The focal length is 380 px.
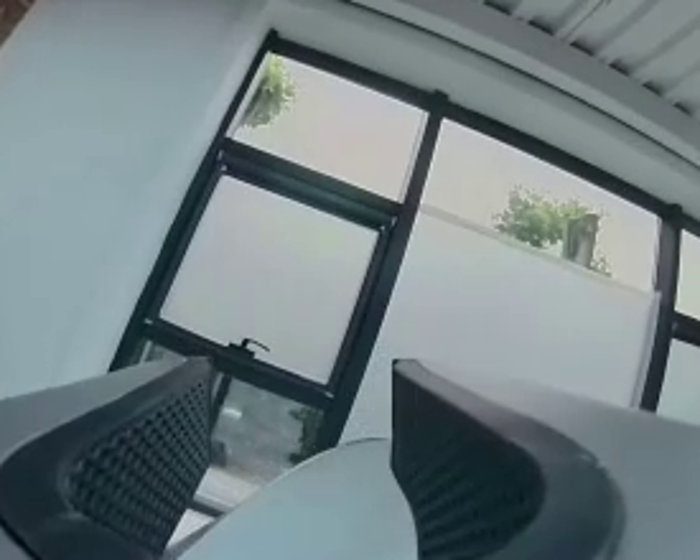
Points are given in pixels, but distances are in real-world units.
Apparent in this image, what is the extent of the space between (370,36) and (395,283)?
112.3 cm

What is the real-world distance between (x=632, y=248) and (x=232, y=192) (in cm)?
224.9

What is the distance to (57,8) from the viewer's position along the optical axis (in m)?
1.206

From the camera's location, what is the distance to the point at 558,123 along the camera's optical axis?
5.626ft

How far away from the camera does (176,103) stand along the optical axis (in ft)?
4.353

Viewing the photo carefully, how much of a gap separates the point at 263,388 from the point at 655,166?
224.4 centimetres

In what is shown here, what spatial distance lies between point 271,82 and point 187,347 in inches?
50.94

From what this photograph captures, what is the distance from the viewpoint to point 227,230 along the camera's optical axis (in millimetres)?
1615

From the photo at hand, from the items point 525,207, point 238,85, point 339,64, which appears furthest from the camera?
point 525,207

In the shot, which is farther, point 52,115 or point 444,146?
point 444,146

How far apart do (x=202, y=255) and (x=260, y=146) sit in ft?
1.868

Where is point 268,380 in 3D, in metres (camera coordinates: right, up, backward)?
(-0.327, -0.423, -1.610)

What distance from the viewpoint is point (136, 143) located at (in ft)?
4.246

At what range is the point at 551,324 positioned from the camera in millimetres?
1917

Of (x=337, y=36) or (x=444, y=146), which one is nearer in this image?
(x=337, y=36)

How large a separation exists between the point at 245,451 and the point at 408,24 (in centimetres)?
201.5

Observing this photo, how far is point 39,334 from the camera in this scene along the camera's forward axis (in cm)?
121.6

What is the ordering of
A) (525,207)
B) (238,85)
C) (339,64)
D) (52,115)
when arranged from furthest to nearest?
1. (525,207)
2. (339,64)
3. (238,85)
4. (52,115)

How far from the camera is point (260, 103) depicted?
1.672 metres

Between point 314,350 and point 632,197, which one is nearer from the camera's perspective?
point 314,350

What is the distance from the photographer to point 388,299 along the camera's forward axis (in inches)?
65.61

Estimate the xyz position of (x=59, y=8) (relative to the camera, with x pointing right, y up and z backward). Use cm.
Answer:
(-137.3, 121.2, -120.7)

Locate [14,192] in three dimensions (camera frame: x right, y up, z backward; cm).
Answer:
(-134.5, 27.8, -119.0)
